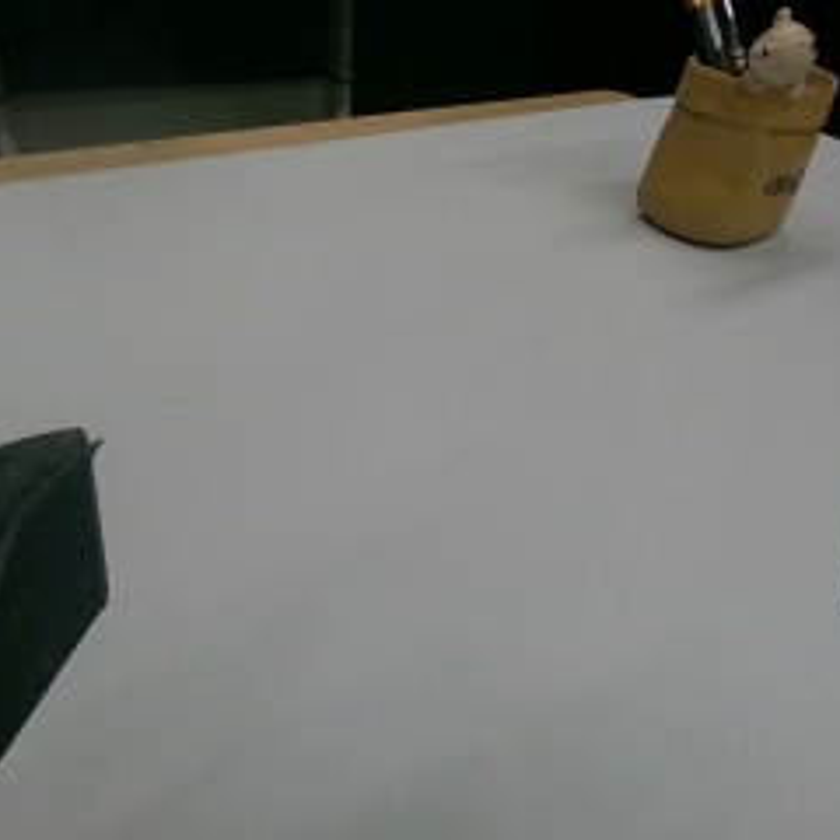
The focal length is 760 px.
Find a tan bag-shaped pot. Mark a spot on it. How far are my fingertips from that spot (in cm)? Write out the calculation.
Where the fingertips would meet: pixel (464, 471), depth ≈ 11.4 cm
Tan bag-shaped pot: pixel (729, 155), depth ≈ 36.0 cm
Forward = object depth - fingertip depth = 36.0 - 11.4 = 24.6 cm
Right of the fingertips ≈ 14.7 cm
Down from the fingertips ≈ -13.4 cm
Total distance = √(forward² + right² + down²) = √(24.6² + 14.7² + (-13.4)²) = 31.6 cm
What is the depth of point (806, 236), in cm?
41.2
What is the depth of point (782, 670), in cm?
18.6
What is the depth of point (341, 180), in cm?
42.5
